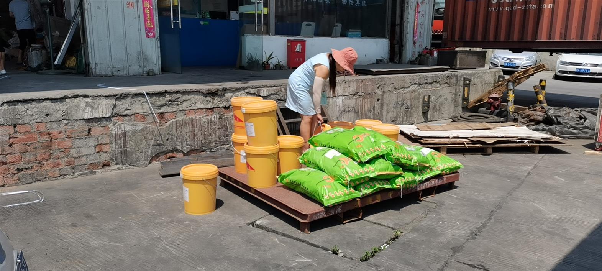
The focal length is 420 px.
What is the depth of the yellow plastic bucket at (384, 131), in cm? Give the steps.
Opposite edges: (372, 125), (398, 139)
Physical size ≈ 39.4 cm
Size in pixels = sqrt((398 - 372)^2 + (139 - 125)^2) = 30 px
Distance = focal length * physical size / size in pixels = 420 * 39.4 / 30 = 551.6 cm
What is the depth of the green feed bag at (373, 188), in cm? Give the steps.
Opposite edges: (357, 190), (388, 181)
Physical size ≈ 33.7 cm
Size in pixels = sqrt((388 - 357)^2 + (190 - 181)^2) = 32 px
Distance = focal length * physical size / size in pixels = 420 * 33.7 / 32 = 442.3 cm
